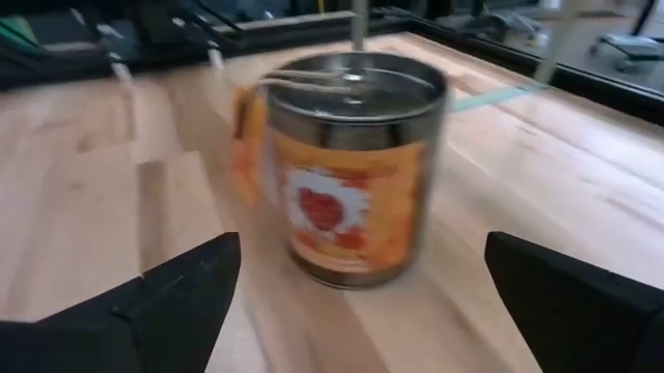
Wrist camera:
(1) Width across the orange label near (x=349, y=190), please. Roughly is fine.
Solution: 2 inches
